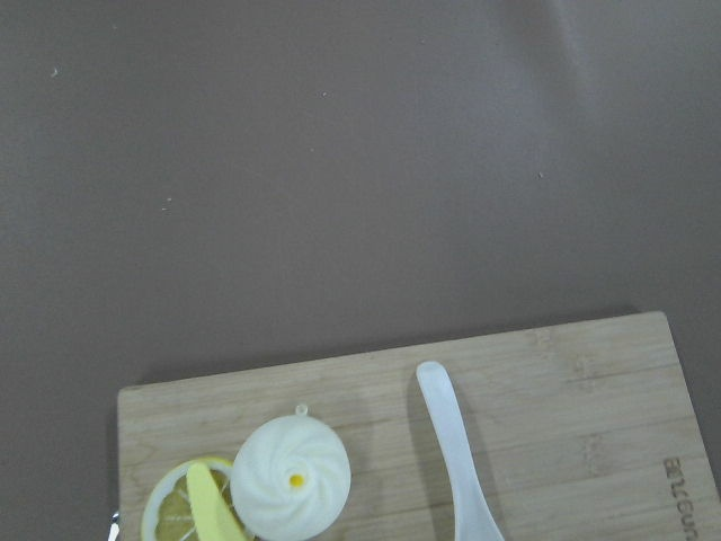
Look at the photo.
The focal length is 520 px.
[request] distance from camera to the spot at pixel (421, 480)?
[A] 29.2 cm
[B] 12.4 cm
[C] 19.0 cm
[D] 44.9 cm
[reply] A
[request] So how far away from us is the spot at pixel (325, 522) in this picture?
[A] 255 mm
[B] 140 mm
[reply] A
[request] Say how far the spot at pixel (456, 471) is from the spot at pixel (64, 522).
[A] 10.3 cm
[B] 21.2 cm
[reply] B
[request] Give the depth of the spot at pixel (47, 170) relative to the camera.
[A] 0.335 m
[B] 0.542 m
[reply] A
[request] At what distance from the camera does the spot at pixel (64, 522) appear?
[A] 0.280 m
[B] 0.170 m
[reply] A
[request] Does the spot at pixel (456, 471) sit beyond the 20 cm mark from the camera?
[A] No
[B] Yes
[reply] B
